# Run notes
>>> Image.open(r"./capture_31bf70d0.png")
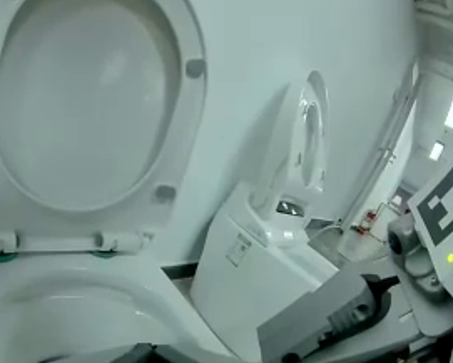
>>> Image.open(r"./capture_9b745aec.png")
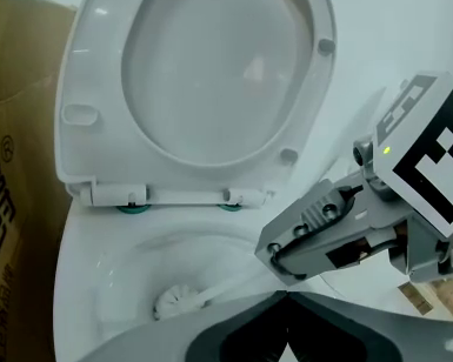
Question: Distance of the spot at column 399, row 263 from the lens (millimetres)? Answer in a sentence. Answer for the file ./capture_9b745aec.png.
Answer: The range from the camera to the spot at column 399, row 263 is 87 millimeters.

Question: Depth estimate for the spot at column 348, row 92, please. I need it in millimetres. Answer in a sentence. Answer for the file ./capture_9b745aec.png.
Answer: The spot at column 348, row 92 has a depth from the camera of 567 millimeters.

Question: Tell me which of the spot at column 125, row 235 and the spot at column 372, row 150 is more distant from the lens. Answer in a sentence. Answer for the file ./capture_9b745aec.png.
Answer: From the camera's viewpoint, the farther of the spot at column 125, row 235 and the spot at column 372, row 150 is the spot at column 125, row 235.

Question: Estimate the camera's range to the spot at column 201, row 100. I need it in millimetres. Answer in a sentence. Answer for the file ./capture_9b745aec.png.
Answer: The camera is separated from the spot at column 201, row 100 by 236 millimeters.

